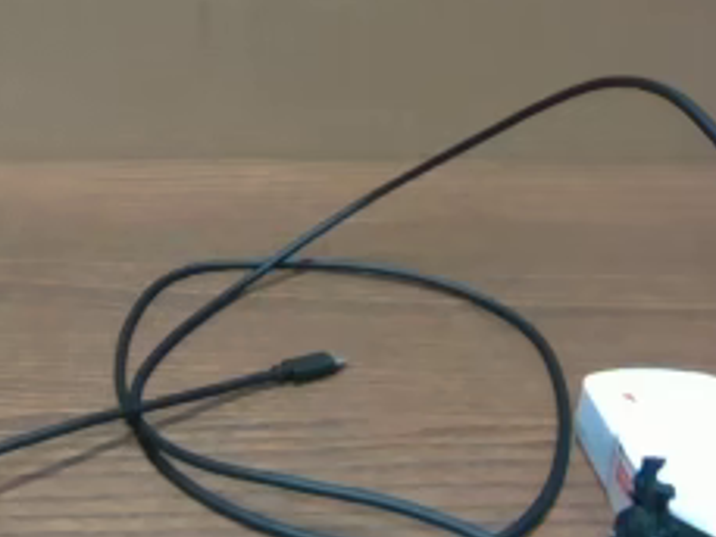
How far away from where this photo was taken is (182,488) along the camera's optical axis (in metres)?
0.373

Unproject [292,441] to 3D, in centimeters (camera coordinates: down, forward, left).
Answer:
(6.7, 40.4, 2.7)

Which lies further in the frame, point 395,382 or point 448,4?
point 448,4

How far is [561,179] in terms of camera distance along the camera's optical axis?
2.080 feet

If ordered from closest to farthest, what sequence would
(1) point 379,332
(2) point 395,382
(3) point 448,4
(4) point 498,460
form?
(4) point 498,460 → (2) point 395,382 → (1) point 379,332 → (3) point 448,4

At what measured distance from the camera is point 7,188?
0.574m

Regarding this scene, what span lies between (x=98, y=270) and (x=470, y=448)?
201mm

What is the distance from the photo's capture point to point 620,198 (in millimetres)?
617

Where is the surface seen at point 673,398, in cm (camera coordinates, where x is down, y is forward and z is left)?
(4.6, 41.1, -11.0)

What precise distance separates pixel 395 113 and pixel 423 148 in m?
0.029

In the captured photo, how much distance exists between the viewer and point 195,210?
56.7cm

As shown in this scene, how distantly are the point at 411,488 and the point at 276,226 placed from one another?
0.669 ft

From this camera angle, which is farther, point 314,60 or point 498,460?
point 314,60

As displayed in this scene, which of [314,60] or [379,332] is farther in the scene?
[314,60]

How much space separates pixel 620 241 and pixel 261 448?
10.08 inches

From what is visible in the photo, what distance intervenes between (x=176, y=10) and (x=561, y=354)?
29.0cm

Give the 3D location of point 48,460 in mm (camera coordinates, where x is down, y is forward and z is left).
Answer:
(74, 377, 117)

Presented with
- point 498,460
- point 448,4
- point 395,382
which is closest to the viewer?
point 498,460

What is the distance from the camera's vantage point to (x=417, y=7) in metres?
0.608

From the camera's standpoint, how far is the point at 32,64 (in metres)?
0.589

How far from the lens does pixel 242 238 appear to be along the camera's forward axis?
54.1 centimetres

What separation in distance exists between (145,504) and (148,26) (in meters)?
0.325

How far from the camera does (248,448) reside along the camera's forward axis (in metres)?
0.397
